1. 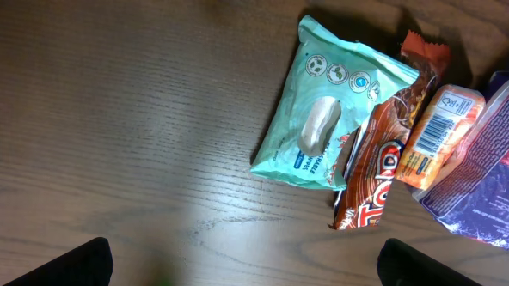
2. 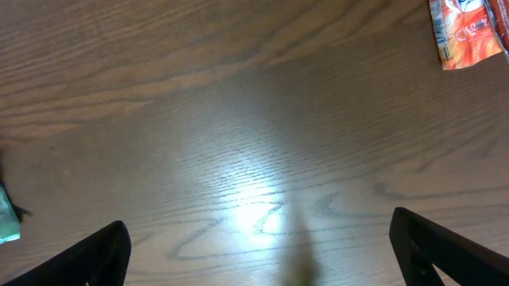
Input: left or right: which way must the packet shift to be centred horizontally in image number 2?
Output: Left.
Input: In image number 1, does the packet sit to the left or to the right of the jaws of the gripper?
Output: Right.
